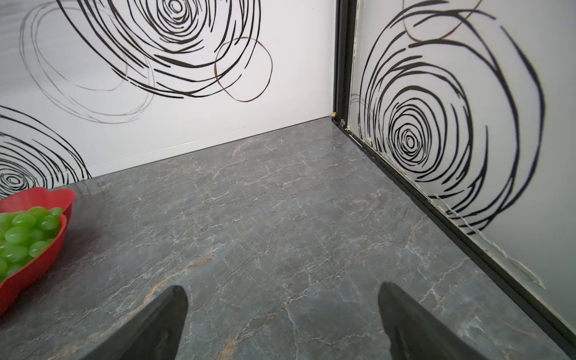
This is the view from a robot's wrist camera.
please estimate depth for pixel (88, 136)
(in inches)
Roughly 17.2 in
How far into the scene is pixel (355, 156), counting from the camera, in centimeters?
Roughly 35.5 cm
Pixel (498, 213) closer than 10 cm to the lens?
No
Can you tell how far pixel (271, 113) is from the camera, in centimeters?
Roughly 48.8 cm
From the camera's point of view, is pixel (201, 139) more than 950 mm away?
No
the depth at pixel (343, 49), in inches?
Roughly 16.5 in
